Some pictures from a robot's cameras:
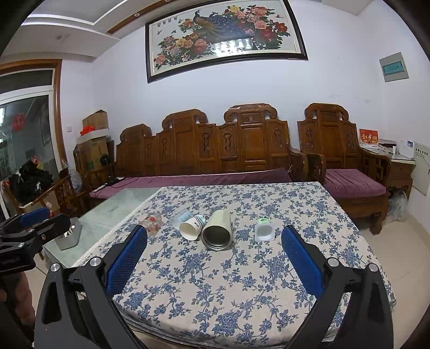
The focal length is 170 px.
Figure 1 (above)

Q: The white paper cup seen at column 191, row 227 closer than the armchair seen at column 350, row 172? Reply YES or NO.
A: YES.
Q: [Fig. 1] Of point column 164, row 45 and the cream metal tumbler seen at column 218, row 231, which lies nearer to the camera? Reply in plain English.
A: It looks like the cream metal tumbler seen at column 218, row 231 is nearer.
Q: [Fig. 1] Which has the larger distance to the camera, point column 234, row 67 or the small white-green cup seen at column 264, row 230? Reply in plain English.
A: Point column 234, row 67 is farther.
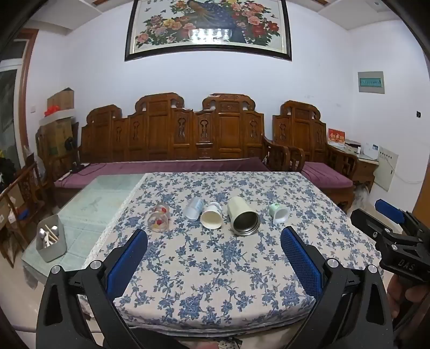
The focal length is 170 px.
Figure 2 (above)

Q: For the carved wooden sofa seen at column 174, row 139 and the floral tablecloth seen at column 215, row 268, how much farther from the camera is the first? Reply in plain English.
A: 117.9 centimeters more distance.
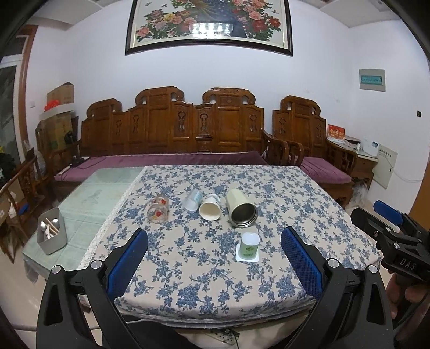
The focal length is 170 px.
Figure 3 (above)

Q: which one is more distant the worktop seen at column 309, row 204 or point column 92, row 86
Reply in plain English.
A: That's point column 92, row 86.
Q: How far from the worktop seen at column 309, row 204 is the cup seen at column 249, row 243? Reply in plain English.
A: Roughly 41.5 centimeters.
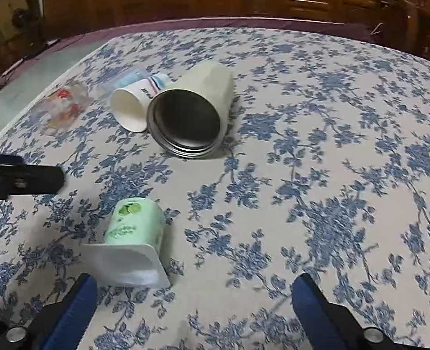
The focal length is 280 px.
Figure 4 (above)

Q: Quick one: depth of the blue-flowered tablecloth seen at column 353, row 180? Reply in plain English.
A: The blue-flowered tablecloth seen at column 353, row 180 sits about 28.5 centimeters away.
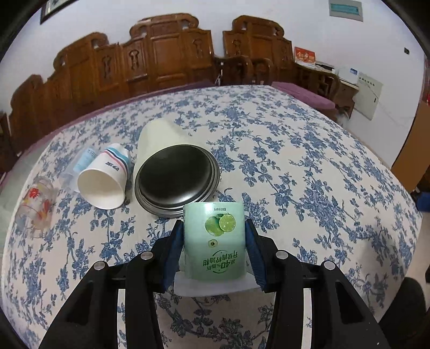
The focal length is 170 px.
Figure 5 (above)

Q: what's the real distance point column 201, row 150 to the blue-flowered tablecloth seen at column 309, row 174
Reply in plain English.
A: Roughly 18.7 centimeters.
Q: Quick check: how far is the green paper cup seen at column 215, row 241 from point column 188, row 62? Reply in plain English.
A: Best guess: 131.3 centimeters.
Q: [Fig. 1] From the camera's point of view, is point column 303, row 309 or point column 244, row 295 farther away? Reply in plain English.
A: Looks like point column 244, row 295.
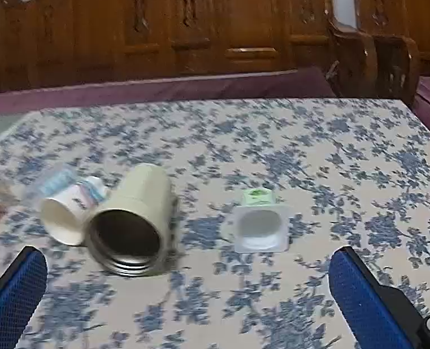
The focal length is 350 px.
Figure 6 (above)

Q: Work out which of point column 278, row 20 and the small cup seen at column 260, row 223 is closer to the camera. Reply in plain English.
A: The small cup seen at column 260, row 223, by the look of it.
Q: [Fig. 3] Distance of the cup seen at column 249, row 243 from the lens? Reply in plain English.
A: That's 37.8 centimeters.
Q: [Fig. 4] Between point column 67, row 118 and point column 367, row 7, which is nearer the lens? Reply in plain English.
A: Looks like point column 67, row 118.
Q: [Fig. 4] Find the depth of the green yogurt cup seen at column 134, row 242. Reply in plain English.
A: It's 20.0 centimeters away.
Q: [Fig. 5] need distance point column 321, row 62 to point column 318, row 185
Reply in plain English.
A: ~194.0 centimeters
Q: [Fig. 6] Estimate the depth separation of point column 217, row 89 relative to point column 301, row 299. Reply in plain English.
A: 89.8 centimeters more distance.
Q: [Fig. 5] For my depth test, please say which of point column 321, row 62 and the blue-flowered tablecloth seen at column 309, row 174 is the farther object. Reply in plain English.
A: Point column 321, row 62, it's more distant.
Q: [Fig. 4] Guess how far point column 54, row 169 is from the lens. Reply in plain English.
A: It's 15.8 centimeters away.
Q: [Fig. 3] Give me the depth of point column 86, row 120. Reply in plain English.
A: It's about 143.9 centimeters away.
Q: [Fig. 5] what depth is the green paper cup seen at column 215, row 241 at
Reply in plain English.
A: Somewhere near 10.1 centimeters.
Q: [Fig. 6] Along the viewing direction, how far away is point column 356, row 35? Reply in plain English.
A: Estimated at 84.8 centimeters.
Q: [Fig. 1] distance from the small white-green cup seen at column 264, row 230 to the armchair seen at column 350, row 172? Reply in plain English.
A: ~128.1 centimeters
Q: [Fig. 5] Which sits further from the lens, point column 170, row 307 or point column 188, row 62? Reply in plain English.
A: The more distant is point column 188, row 62.
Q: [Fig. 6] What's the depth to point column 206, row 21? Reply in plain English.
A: It's about 136.1 centimeters away.
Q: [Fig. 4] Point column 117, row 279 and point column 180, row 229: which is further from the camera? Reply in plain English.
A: Point column 180, row 229.
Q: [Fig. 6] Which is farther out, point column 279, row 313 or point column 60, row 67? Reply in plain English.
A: It would be point column 60, row 67.
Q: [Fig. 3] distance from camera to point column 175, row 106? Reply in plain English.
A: Maybe 148.8 centimeters.
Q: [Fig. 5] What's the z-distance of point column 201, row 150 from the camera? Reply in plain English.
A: About 15.4 centimeters from the camera.
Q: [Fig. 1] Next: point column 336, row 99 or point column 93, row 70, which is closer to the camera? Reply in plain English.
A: Pretty sure it's point column 336, row 99.
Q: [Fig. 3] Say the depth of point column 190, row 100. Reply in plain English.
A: The camera is 150.0 centimeters from point column 190, row 100.
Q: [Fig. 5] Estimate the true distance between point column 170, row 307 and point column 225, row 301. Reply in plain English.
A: Somewhere around 5.3 centimeters.
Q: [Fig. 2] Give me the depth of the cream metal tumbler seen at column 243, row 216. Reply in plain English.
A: I'd say 51.4 centimeters.
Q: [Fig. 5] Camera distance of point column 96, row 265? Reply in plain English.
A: That's 6.1 centimeters.
